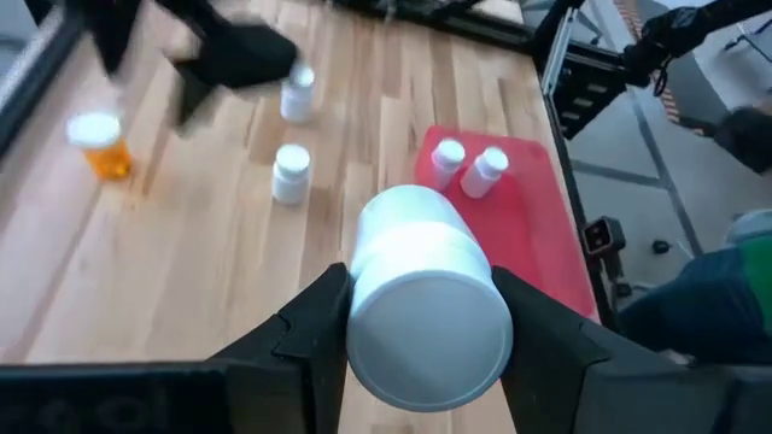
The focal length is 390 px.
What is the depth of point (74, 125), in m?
0.378
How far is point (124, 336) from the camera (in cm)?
36.3
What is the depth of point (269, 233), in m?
0.454
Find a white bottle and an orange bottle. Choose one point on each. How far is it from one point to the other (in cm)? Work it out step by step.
White bottle: pixel (484, 172), depth ≈ 52.1 cm
Orange bottle: pixel (94, 133), depth ≈ 38.0 cm
Gap across the image ≈ 41.7 cm
Depth gap = 52.1 - 38.0 = 14.1 cm
Distance = √(gap across the image² + depth gap²) = √(41.7² + 14.1²) = 44.0 cm
